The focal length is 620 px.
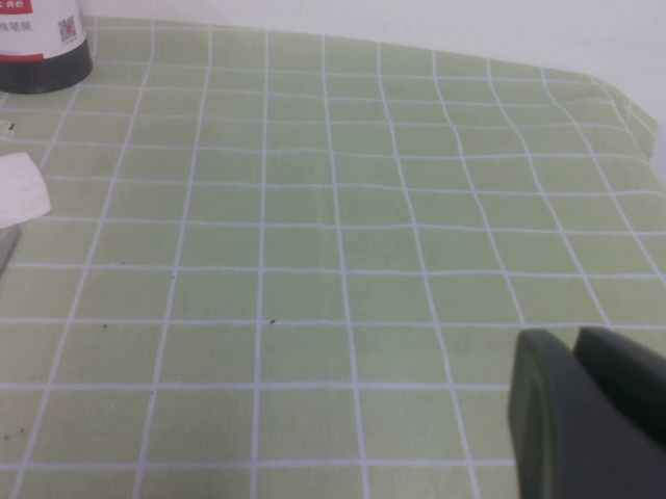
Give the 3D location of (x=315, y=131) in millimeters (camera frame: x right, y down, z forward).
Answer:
(-5, -77, 385)

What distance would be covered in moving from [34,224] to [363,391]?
0.18 metres

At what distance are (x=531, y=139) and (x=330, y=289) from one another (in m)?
0.19

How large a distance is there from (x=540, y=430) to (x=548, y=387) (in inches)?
0.42

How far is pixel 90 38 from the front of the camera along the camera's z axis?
436mm

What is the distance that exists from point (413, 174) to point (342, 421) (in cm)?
17.3

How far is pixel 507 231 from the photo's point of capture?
0.33m

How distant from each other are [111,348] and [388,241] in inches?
5.56

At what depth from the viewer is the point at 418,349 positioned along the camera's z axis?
26.6 centimetres

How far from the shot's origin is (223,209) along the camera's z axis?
1.058 ft

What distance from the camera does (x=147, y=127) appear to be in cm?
37.1

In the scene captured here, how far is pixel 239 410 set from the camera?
0.24 m

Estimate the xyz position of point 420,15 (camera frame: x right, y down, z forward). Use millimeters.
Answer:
(69, -174, 452)

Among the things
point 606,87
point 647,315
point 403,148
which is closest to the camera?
point 647,315

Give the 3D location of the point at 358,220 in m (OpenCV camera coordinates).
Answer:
(0.018, -0.019, 0.326)

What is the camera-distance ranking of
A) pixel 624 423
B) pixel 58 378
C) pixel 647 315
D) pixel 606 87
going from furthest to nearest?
pixel 606 87 → pixel 647 315 → pixel 58 378 → pixel 624 423

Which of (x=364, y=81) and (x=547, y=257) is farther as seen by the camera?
(x=364, y=81)

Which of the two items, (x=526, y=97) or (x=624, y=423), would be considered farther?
(x=526, y=97)

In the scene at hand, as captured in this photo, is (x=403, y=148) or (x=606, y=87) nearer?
(x=403, y=148)

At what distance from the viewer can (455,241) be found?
1.053 ft

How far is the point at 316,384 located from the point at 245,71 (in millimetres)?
261

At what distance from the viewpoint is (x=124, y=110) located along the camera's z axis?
15.02 inches

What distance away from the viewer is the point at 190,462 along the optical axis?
0.718 feet
